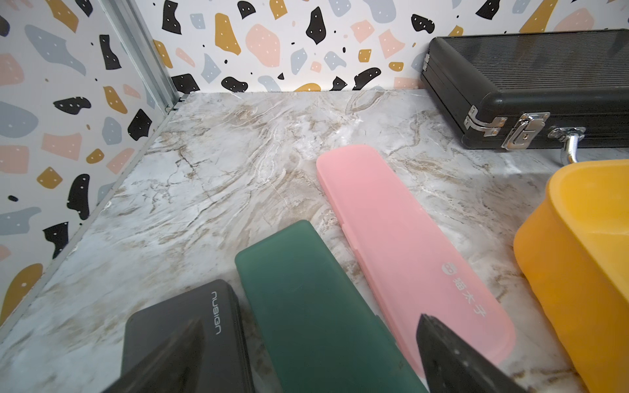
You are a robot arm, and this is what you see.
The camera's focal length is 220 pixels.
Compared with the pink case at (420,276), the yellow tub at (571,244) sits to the right in the photo.
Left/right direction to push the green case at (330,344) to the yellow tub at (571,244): right.
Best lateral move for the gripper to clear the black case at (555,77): left.
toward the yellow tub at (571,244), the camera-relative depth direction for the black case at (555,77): closer
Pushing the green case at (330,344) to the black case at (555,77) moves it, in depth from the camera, farther
